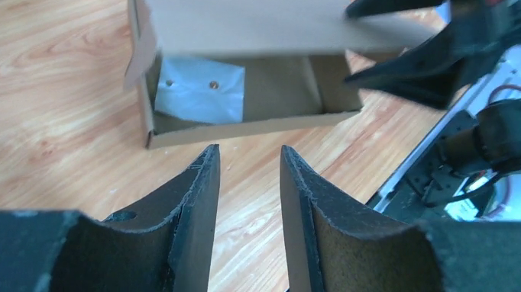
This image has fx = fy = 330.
To line up with the brown cardboard box near column 276, row 30, the gripper must shift right.
Only counting the approach direction, the brown cardboard box near column 276, row 30 is forward of the fingertip plane by 12 cm.
